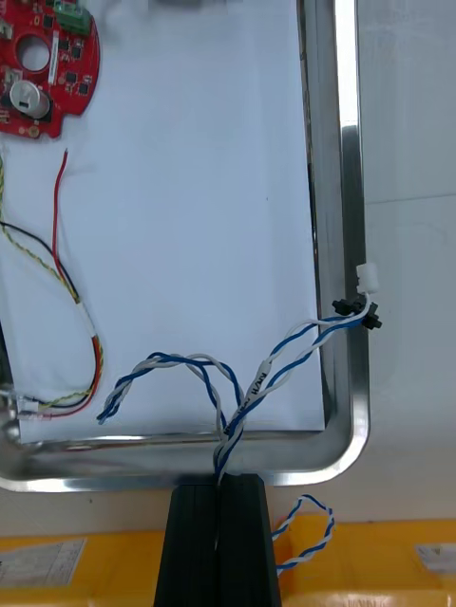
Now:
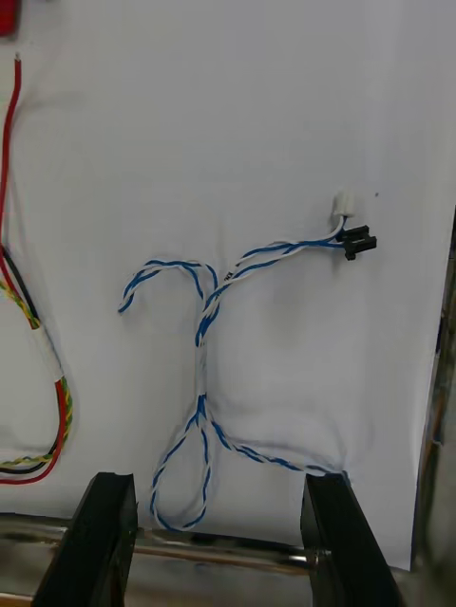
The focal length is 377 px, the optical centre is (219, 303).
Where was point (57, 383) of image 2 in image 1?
[93, 338]
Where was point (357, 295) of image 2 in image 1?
[265, 260]
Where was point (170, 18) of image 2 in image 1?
[144, 122]
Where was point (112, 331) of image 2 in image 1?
[125, 300]
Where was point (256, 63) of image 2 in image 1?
[192, 140]
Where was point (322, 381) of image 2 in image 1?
[254, 315]
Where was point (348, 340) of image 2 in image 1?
[264, 287]
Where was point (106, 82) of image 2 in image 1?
[112, 157]
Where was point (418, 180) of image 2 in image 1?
[287, 193]
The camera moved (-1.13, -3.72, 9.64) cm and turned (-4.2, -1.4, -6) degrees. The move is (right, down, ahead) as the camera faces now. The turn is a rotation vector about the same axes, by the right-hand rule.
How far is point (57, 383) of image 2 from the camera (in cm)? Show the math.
Same point in image 1: (93, 338)
Lens distortion: small
With the camera's turn undone = (93, 338) rotated by (4.2, 1.4, 6) degrees = (102, 297)
Parallax in y = 297 − 383 = -86 px
Pixels from centre = 297 − 303 = -6 px
Depth = (focal length × move down − pixels from centre × move ahead) ÷ parallax = (377 × (-3.72) − (-6) × 9.64) ÷ (-86) = (-1402.44 − (-57.84)) ÷ (-86) = -1344.6 ÷ (-86) = 15.6 cm
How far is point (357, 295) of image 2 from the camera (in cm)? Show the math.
Same point in image 1: (265, 260)
Lens distortion: small
With the camera's turn undone = (265, 260) rotated by (4.2, 1.4, 6) degrees = (281, 237)
Parallax in x = 281 − 357 = -76 px
Pixels from centre = 281 − 219 = 62 px
Depth = (focal length × move right − pixels from centre × move ahead) ÷ parallax = (377 × (-1.13) − 62 × 9.64) ÷ (-76) = (-426.01 − 597.68) ÷ (-76) = -1023.69 ÷ (-76) = 13.5 cm
